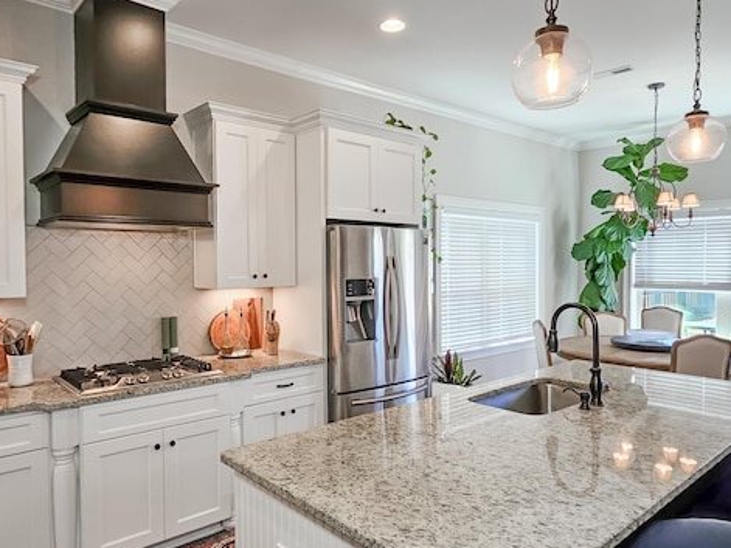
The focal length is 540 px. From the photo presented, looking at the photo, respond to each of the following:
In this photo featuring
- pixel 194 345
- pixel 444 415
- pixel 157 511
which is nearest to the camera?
pixel 444 415

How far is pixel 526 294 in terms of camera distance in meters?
6.09

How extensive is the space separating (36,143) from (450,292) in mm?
3646

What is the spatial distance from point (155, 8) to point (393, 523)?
2887 millimetres

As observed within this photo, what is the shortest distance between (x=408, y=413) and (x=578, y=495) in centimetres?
82

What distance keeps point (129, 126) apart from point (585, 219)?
5.55m

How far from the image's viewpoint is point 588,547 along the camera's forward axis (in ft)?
3.71

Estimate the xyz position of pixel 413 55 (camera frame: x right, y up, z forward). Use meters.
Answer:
(0.34, 1.54, 3.82)

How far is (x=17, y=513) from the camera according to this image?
234 cm

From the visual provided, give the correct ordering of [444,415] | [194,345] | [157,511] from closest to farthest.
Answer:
[444,415]
[157,511]
[194,345]

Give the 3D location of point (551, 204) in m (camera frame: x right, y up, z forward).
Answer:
(2.18, 0.82, 6.40)

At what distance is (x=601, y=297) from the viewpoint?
5849 mm

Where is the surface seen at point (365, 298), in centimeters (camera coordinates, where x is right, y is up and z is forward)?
(0, -16, 355)

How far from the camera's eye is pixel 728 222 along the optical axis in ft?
18.4

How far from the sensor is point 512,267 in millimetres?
5935

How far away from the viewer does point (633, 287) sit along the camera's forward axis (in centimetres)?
635

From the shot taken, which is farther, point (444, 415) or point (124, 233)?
point (124, 233)

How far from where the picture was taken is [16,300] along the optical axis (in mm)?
2775

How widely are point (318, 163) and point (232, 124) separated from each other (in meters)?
0.59

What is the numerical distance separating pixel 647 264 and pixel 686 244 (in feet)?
1.50

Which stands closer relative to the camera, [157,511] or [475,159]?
[157,511]

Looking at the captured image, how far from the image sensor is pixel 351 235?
11.4 ft

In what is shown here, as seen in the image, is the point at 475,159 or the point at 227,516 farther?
the point at 475,159
